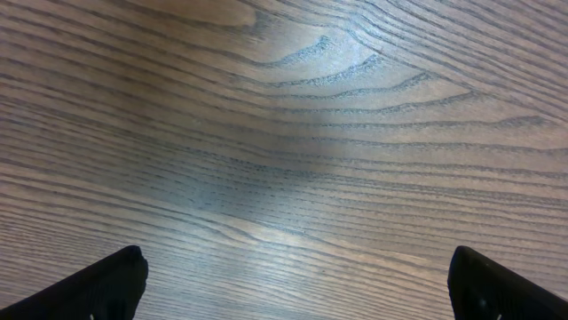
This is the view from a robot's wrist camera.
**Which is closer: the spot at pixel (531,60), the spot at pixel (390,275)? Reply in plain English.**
Pretty sure it's the spot at pixel (531,60).

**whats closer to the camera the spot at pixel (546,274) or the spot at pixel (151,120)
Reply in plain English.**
The spot at pixel (151,120).

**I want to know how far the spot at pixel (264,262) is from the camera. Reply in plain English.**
Roughly 20.4 cm from the viewpoint.

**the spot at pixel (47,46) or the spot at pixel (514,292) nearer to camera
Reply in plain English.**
It's the spot at pixel (514,292).

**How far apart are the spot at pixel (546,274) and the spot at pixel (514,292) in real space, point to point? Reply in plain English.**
22.8 cm or so.

